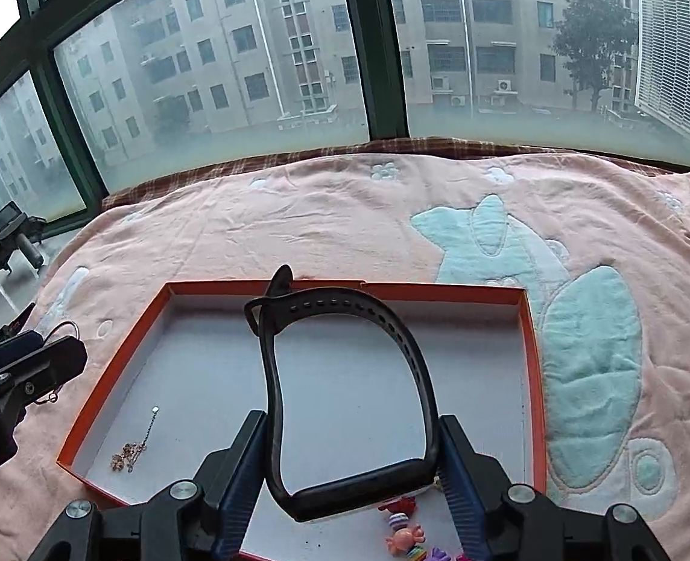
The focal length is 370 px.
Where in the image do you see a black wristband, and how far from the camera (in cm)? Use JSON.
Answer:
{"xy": [343, 302], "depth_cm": 14.3}

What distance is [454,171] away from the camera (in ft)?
1.449

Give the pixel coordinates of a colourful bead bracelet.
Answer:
[427,560]

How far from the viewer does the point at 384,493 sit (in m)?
0.087

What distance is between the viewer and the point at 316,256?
35.4 centimetres

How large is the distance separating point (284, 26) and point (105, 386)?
50.3 cm

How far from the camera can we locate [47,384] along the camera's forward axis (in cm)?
11.5

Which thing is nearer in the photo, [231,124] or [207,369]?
[207,369]

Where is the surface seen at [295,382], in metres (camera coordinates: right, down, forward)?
(-0.034, 0.068, 0.241)

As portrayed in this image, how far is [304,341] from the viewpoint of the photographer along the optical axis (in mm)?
269

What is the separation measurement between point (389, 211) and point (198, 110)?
39.4 cm

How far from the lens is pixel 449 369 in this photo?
22.7 centimetres

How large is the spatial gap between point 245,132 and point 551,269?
19.77 inches

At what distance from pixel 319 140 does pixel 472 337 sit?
42.9 cm

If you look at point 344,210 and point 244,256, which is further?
point 344,210

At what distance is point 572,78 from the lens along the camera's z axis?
0.412 meters

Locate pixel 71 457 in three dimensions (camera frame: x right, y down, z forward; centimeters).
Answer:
(-20.0, 12.1, 19.1)

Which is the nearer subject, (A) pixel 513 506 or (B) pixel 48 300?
(A) pixel 513 506

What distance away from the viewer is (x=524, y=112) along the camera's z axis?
1.528 feet
